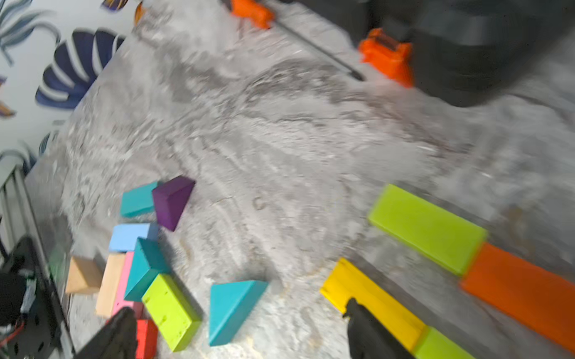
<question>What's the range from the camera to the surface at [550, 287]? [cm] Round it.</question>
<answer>17 cm</answer>
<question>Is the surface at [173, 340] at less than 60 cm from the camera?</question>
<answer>yes</answer>
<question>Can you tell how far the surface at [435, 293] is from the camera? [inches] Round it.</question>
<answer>8 in</answer>
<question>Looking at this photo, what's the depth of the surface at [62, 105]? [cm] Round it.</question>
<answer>51 cm</answer>
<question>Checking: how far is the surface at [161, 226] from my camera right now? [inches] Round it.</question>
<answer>12 in</answer>
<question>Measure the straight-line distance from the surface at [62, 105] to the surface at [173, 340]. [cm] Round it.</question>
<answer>53 cm</answer>
